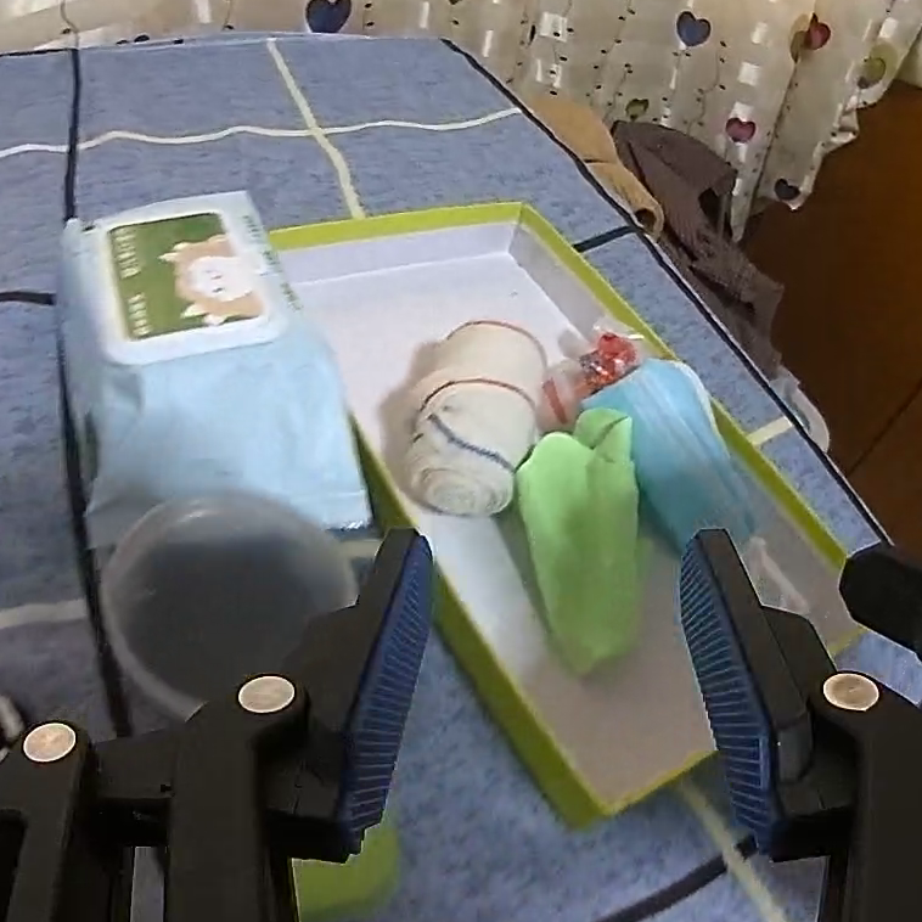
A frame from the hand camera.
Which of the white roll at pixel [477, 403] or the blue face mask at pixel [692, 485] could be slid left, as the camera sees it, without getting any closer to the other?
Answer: The white roll
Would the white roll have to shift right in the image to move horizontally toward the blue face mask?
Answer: Yes
